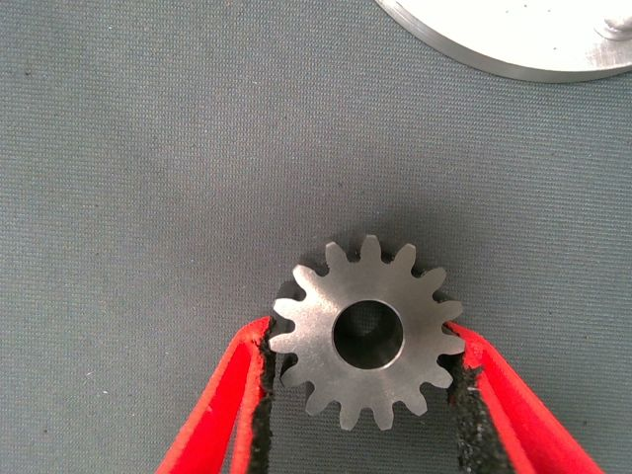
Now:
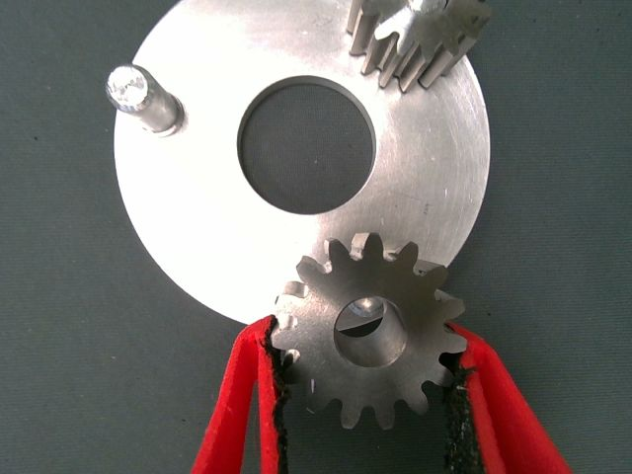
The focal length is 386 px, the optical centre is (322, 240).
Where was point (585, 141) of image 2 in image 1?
out of view
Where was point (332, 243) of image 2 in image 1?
moved
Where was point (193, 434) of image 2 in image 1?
[354, 207]
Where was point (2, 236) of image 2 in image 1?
out of view
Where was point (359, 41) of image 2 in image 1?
out of view
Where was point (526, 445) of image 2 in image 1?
on the gripper
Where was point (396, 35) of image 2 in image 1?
out of view
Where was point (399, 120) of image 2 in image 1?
out of view
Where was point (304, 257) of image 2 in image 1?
moved
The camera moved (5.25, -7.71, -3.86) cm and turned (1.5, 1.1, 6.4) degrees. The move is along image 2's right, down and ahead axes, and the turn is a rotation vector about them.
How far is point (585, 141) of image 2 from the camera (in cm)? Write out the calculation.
Match in image 1: out of view, so can't triangulate
Estimated depth ≈ 14.8 cm
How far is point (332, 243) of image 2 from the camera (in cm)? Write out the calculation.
Match in image 1: it moved, so can't triangulate
Estimated depth ≈ 8.0 cm
